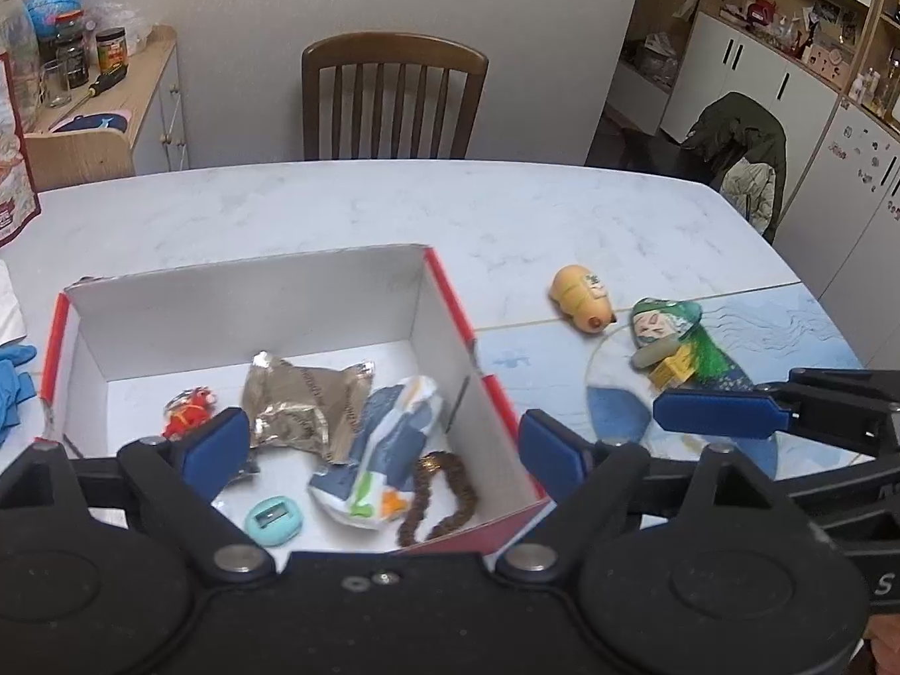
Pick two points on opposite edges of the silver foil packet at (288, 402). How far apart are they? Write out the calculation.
True size: about 9.0 cm
Edge pixels: (241, 392), (360, 418)
Size in the image = sqrt((360 - 241)^2 + (418 - 392)^2) = 122 px
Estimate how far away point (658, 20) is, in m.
2.356
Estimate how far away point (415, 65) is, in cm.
111.3
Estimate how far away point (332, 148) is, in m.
1.196
